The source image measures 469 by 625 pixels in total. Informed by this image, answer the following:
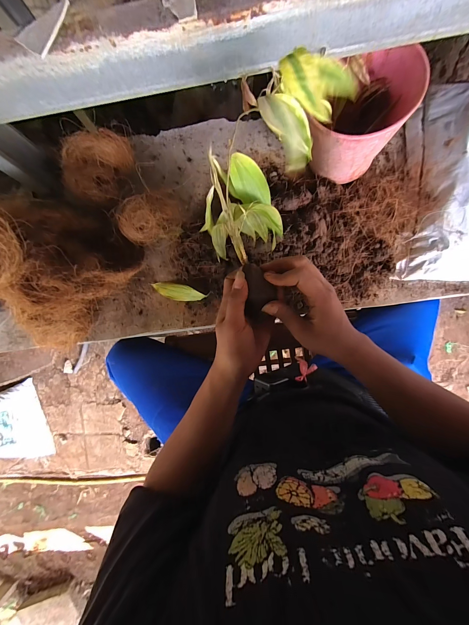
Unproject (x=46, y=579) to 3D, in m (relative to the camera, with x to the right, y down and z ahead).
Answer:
(-1.076, 1.527, 1.477)

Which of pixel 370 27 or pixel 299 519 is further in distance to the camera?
pixel 370 27

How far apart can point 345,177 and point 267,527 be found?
50.9 centimetres

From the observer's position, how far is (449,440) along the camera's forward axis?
29.4 centimetres

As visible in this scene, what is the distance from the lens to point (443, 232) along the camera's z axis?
0.43 meters

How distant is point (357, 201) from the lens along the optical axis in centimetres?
45.4

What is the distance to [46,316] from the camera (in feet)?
1.46

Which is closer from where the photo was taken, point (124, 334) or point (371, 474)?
point (371, 474)

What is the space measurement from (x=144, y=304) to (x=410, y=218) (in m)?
0.51

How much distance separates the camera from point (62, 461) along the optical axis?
3.942 feet

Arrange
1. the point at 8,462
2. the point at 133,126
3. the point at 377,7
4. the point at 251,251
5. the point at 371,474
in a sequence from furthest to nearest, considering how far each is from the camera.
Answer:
the point at 8,462 > the point at 133,126 > the point at 251,251 > the point at 377,7 > the point at 371,474

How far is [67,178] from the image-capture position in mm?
463

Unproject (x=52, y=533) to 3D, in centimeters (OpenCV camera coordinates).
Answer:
(-105.7, 128.8, 150.3)

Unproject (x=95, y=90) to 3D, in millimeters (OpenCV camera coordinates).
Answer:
(-177, -284, 330)

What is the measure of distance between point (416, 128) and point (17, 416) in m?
1.68

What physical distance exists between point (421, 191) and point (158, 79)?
450 millimetres

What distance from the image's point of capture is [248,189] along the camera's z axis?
332 millimetres

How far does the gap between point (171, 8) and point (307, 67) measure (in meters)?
0.17

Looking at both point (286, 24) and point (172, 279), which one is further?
point (172, 279)

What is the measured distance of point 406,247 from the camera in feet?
1.51

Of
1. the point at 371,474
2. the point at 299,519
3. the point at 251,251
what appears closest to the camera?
the point at 299,519

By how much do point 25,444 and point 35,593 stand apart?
102.0cm

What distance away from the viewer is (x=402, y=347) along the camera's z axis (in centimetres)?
51.6
